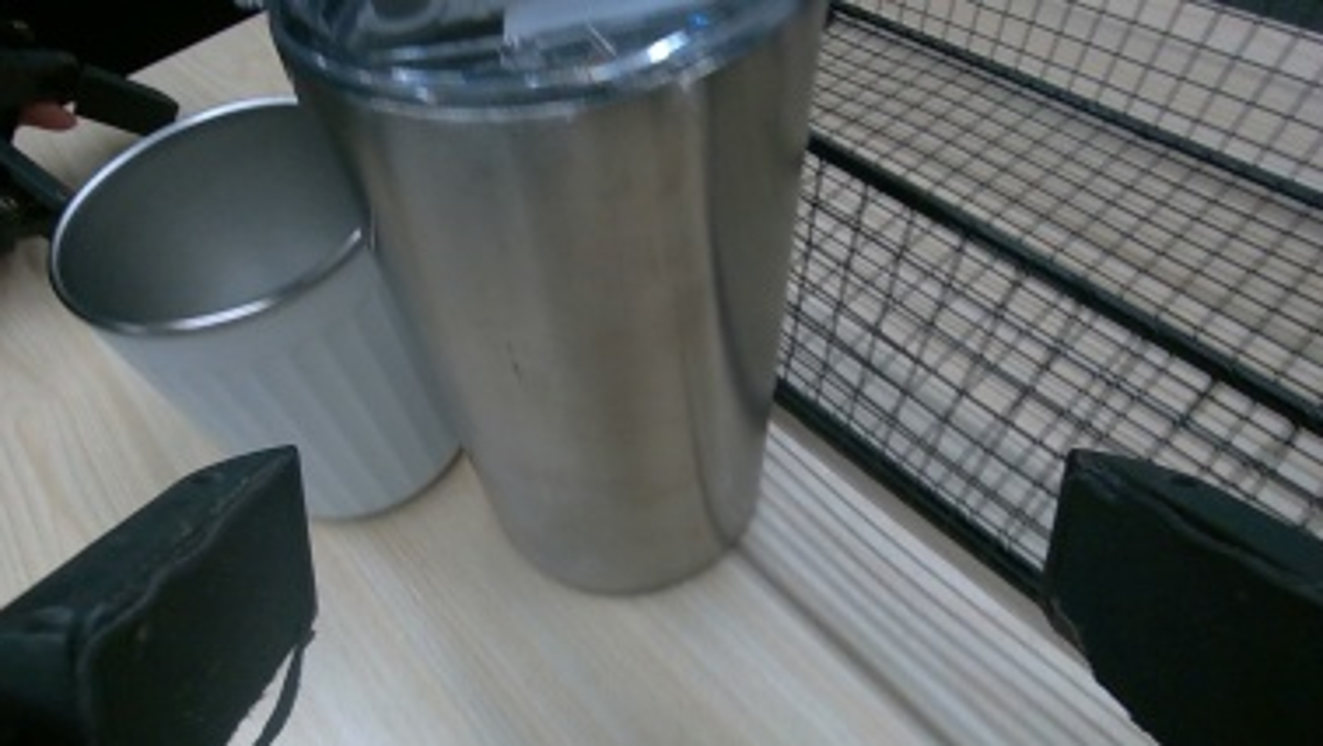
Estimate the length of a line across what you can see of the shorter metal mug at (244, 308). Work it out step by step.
Physical size ≈ 12.2 cm
Opposite edges: (150, 139), (362, 518)
Size in the image = √((362 − 150)² + (518 − 139)²) = 434 px
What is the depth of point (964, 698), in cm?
20.1
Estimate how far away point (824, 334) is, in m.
0.271
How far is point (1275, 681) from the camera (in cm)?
6.2
